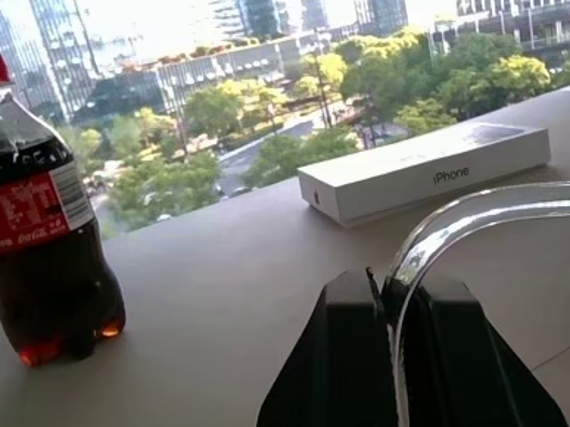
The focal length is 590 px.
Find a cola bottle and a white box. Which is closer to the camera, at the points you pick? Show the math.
Cola bottle: pixel (19, 200), depth ≈ 27.2 cm
White box: pixel (357, 189), depth ≈ 42.2 cm
Compare the depths: 27.2 < 42.2
Answer: cola bottle
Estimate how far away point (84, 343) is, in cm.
30.3
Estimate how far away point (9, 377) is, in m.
0.30
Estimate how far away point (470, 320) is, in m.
0.08
